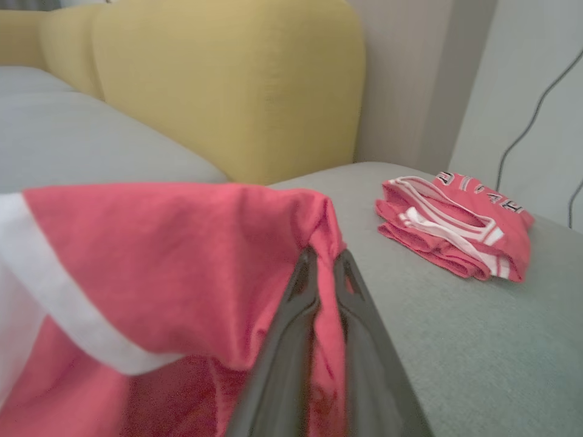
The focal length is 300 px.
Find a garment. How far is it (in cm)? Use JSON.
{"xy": [453, 219], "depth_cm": 33.6}
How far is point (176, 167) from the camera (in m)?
0.579
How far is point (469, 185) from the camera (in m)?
0.437
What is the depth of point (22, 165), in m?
0.480
